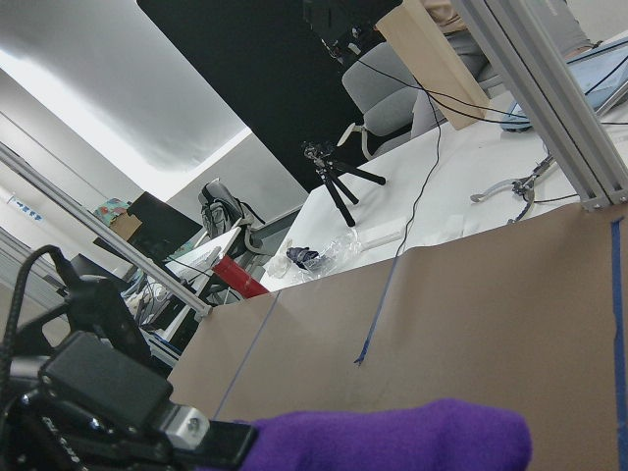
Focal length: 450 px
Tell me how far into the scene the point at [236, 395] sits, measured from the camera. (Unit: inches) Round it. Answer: Around 40 in
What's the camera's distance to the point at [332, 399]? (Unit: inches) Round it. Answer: Around 30 in
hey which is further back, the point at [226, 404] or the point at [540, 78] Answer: The point at [226, 404]
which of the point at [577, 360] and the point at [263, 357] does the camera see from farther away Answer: The point at [263, 357]
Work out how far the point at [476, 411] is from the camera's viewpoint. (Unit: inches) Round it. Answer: Around 9 in
